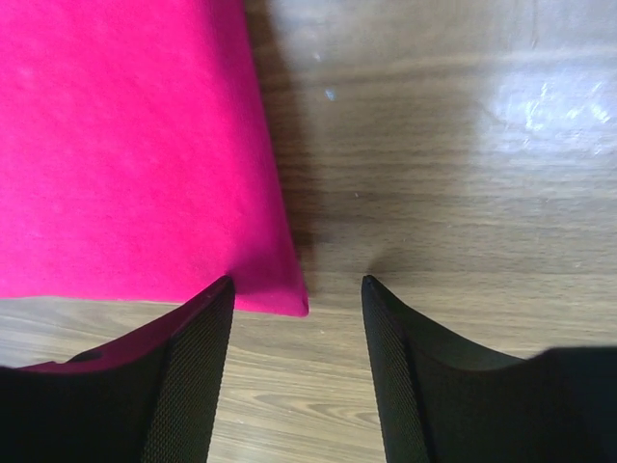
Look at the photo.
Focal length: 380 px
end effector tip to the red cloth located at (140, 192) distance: 6.8 cm
